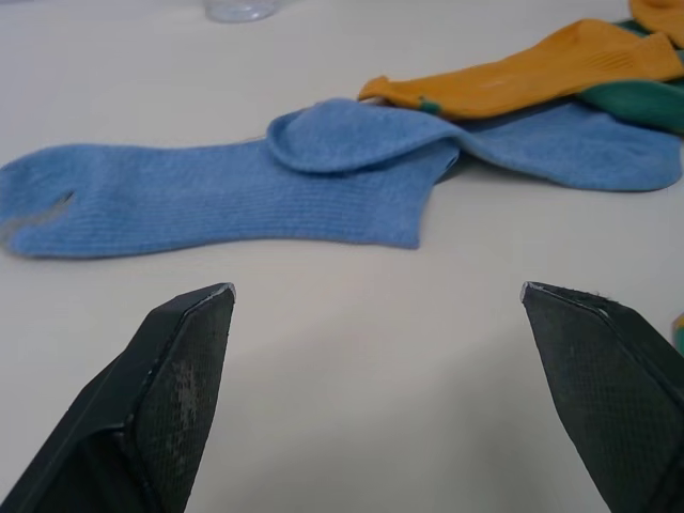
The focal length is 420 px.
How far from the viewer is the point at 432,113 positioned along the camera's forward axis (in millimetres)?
212

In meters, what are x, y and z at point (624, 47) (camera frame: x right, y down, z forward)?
(0.180, -0.131, 0.266)

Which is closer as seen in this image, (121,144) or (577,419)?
(577,419)

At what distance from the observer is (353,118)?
213 mm

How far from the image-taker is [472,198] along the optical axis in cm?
19.2

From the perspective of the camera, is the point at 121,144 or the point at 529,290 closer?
the point at 529,290

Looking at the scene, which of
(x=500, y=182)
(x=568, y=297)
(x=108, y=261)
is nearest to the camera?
(x=568, y=297)

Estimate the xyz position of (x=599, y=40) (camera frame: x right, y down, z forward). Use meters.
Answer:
(0.177, -0.147, 0.288)

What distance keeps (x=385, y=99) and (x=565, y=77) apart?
4.70 inches

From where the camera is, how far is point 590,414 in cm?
7.5

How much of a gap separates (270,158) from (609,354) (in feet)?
0.56

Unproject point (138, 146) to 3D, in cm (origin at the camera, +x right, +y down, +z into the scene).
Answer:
(-10.5, -5.5, 21.8)

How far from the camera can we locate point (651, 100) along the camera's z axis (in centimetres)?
21.4

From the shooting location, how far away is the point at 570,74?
0.842 ft

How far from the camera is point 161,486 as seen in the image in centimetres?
6.2

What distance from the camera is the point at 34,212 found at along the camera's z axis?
0.18m

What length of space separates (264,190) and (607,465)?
15.8cm

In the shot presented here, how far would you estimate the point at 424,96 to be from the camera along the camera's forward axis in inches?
9.46

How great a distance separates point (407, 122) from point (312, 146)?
0.05 m

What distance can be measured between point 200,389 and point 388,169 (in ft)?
0.47

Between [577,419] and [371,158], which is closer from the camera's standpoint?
[577,419]

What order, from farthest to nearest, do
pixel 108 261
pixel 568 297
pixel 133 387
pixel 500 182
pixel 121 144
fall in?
pixel 121 144
pixel 500 182
pixel 108 261
pixel 568 297
pixel 133 387

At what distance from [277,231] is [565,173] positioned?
135 mm
